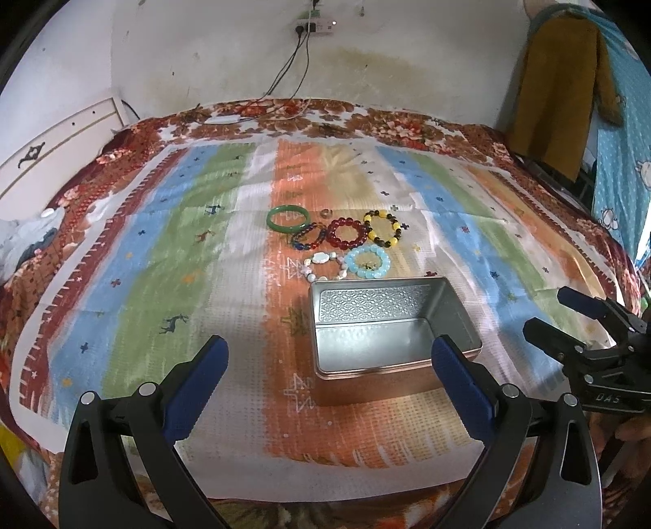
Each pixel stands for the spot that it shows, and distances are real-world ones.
* **straight-line distance the point at (291, 380) to the point at (350, 327):** 9 centimetres.
* **nearer the camera, the point at (286, 188) or the point at (454, 412):** The point at (454, 412).
* **closest between the point at (486, 290) and the point at (291, 380):** The point at (291, 380).
* **the point at (350, 327) distance from viewpoint:** 26 centimetres.
* **range to the point at (274, 286):** 30 centimetres.
* **estimated depth of the point at (456, 341):** 21 centimetres.
